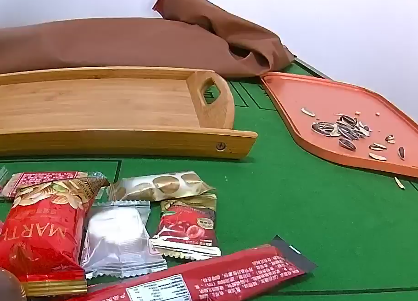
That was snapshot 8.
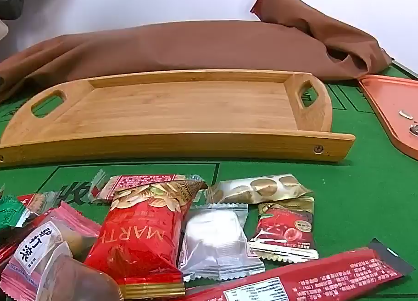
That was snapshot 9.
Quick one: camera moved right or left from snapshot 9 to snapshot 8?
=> Right
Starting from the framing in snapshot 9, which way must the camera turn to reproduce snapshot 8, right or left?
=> Right
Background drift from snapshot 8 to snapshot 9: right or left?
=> Right
